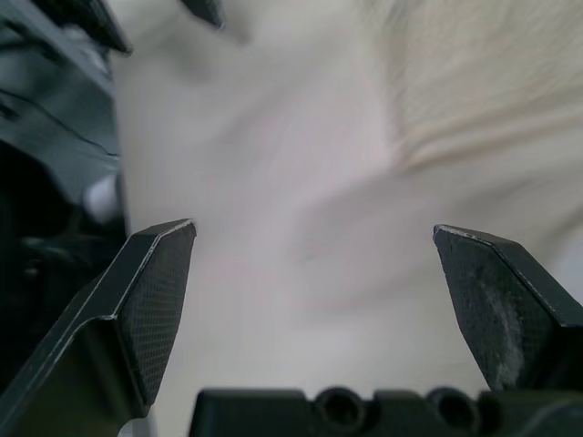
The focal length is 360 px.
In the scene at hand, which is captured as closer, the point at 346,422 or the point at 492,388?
the point at 346,422

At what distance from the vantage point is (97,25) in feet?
0.642

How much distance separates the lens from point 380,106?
21.1 cm

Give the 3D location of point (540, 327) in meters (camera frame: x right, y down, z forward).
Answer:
(0.043, 0.019, 0.060)

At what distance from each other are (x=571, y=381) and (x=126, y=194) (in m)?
0.259

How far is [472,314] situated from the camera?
0.080 metres

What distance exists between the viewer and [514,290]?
67mm

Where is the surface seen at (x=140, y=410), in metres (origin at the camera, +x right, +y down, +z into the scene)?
(-0.029, 0.036, 0.067)

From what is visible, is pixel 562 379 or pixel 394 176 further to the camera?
pixel 394 176

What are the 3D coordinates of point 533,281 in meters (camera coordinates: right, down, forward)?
(0.044, 0.011, 0.064)

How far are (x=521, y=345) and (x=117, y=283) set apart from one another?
0.245 ft

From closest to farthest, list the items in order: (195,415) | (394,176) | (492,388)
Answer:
(195,415), (492,388), (394,176)

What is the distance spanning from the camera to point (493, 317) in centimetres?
7.3

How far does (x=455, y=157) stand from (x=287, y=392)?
172 mm

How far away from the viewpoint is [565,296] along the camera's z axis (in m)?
0.062

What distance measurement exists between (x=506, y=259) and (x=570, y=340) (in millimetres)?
18

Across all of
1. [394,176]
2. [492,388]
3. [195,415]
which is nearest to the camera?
[195,415]

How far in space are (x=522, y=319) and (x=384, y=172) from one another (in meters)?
0.137

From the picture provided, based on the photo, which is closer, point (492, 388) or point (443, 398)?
point (443, 398)

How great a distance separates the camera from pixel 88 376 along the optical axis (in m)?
0.058

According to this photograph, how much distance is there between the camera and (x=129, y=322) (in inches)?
2.44

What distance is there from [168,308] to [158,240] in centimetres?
1.6

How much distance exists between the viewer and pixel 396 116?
205mm
